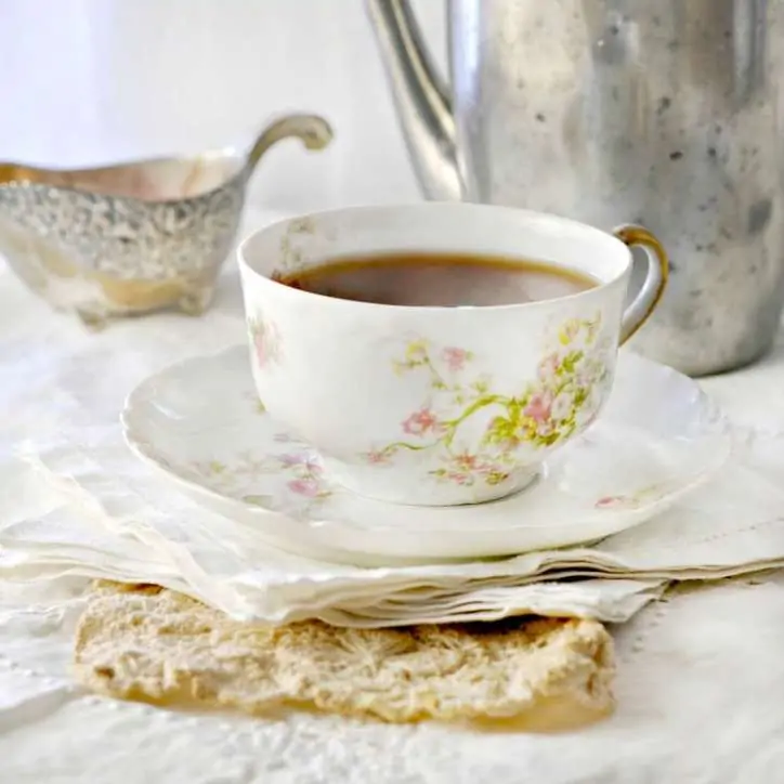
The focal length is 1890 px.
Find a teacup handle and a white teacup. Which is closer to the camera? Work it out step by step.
Teacup handle: at (651, 277), depth ≈ 48.9 cm
White teacup: at (438, 358), depth ≈ 42.4 cm
Comparison: 42.4 < 48.9
Closer to the camera: white teacup
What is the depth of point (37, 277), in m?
0.61
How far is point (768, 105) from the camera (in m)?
0.53
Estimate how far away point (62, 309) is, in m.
0.62
